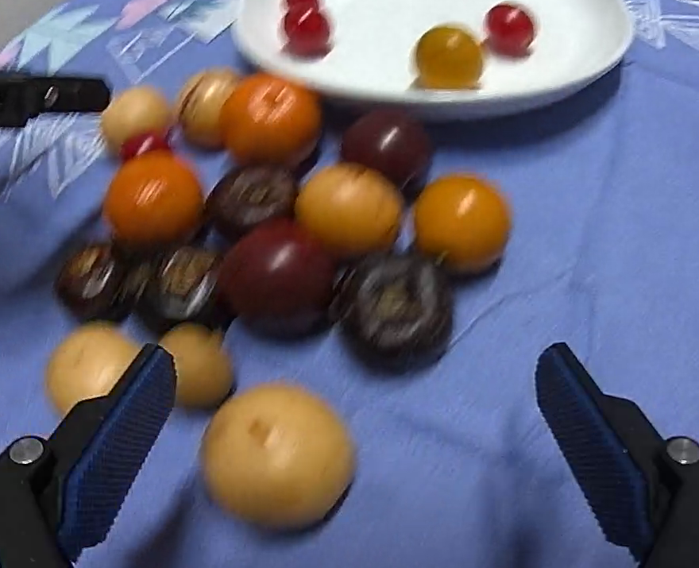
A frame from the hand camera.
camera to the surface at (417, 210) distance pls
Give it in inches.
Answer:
7.0 in
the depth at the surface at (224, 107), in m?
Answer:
0.214 m
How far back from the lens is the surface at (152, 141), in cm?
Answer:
22.0 cm
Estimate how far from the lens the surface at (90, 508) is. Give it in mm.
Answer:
72 mm
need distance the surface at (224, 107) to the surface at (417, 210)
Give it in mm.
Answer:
107 mm
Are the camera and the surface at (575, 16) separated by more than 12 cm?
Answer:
yes
